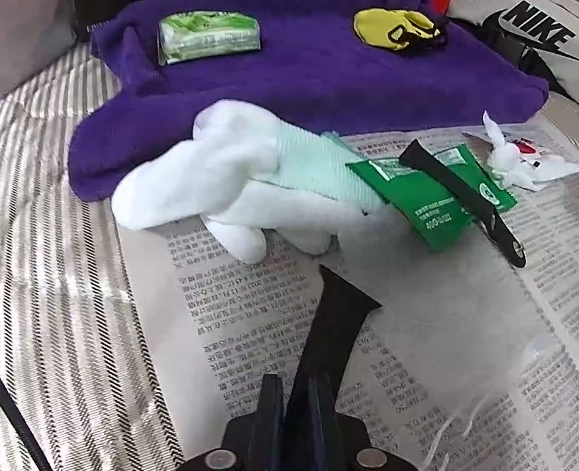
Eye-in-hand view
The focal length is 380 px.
Please determine how far apart the black strap @ 334,336 and the newspaper @ 575,331 are. No need to be exact. Answer: 0.14m
Measure the green wet-wipe packet @ 430,189 to the white Nike bag @ 563,30, straight line. No need to be exact. Answer: 0.41m
What's the z-distance of the newspaper @ 575,331 from the camera? No need to be exact. Answer: 0.16m
Depth estimate for the yellow-and-black pouch @ 396,28, please. No need to be exact. Answer: 0.30m
How far back from the lens is the black strap @ 334,336? No need to be exact. Answer: 0.14m
Depth estimate for the white Nike bag @ 563,30, please. No need to be exact. Answer: 0.33m
From the camera, how far is the green wet-wipe packet @ 430,189? No need to be exact. Answer: 0.17m
